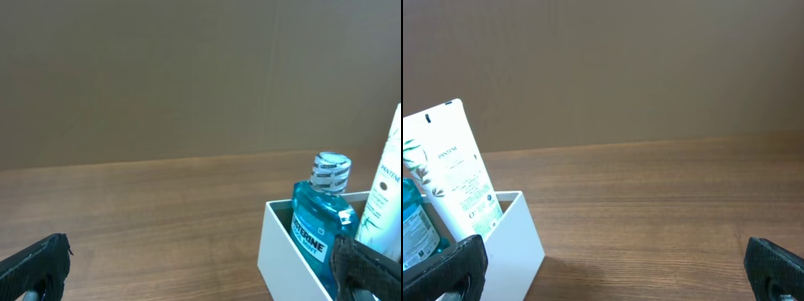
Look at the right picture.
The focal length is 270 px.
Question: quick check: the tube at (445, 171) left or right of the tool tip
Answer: Left.

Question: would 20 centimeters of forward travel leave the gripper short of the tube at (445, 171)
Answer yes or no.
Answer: No.

